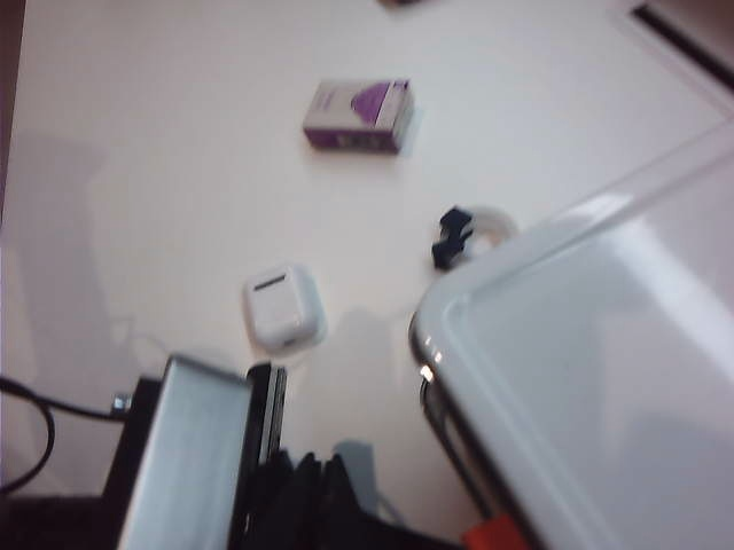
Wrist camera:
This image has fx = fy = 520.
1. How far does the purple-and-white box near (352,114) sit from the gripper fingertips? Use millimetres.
around 334 mm
